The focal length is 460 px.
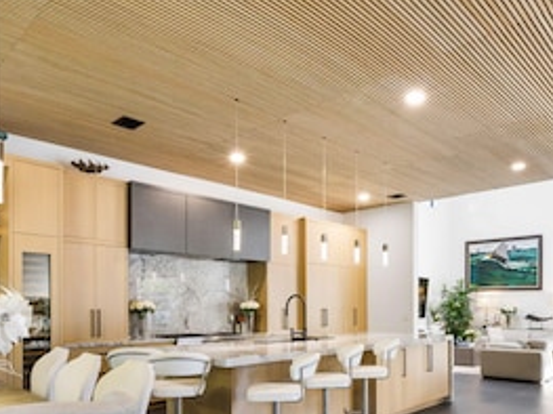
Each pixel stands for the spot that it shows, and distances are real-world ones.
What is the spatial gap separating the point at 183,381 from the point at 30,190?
2572 millimetres

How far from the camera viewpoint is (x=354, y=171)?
647 centimetres

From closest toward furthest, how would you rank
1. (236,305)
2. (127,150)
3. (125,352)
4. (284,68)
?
1. (125,352)
2. (284,68)
3. (127,150)
4. (236,305)

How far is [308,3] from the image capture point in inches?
121

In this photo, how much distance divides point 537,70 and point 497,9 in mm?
974

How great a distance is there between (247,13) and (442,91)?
1882 millimetres

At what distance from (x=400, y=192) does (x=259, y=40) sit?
4.59 m

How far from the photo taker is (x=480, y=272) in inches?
407

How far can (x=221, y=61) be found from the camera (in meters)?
3.76

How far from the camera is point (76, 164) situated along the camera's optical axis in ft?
16.9

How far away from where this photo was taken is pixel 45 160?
5.15 meters

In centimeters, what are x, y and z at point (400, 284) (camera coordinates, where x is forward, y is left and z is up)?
(790, -220, -145)

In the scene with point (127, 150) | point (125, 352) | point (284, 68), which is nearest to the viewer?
point (125, 352)

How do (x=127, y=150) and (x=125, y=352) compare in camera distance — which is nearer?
(x=125, y=352)

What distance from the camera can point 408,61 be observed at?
12.2ft

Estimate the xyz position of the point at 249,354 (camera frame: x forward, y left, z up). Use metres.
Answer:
(3.44, 0.21, -1.18)

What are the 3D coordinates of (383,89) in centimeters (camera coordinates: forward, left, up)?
(413, -92, 92)

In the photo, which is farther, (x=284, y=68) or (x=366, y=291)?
(x=366, y=291)

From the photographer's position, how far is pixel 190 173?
659 centimetres

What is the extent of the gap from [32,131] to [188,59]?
232 cm

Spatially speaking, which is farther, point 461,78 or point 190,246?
point 190,246

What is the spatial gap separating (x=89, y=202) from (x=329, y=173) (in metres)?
3.15

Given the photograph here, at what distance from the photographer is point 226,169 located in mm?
6402
